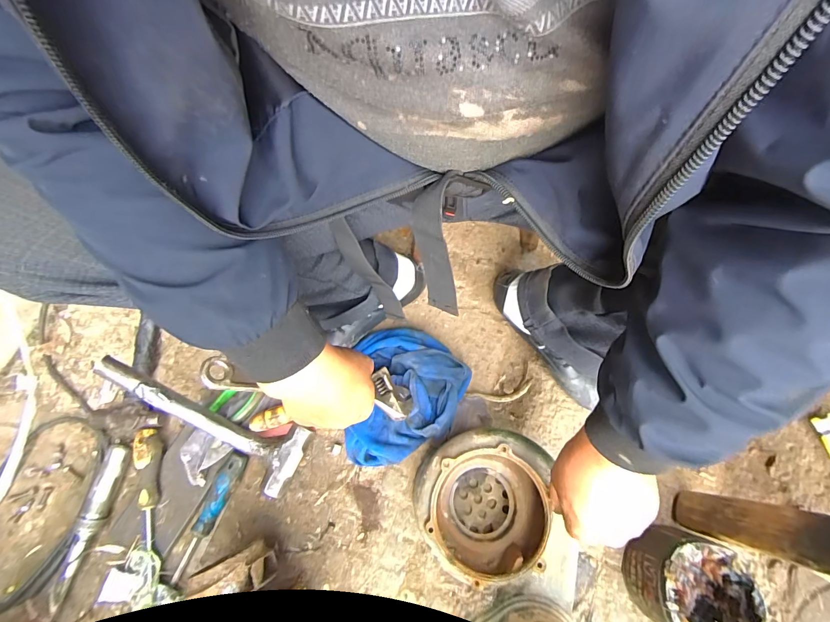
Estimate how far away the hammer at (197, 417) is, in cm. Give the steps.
Opposite edges: (92, 368), (306, 446)
Real size across the view ≈ 32.4 cm
Size in the image = √((306 − 92)² + (446 − 368)²) = 228 px
Focal length ≈ 380 px
Distance = focal length × real size ÷ size in the image = 380 × 32.4 ÷ 228 = 54.0 cm
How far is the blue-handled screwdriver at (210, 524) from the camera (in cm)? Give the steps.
Opposite edges: (239, 454), (175, 585)
Real size across the view ≈ 21.2 cm
Size in the image = √((239 − 175)² + (585 − 454)²) = 146 px
Distance = focal length × real size ÷ size in the image = 380 × 21.2 ÷ 146 = 55.2 cm
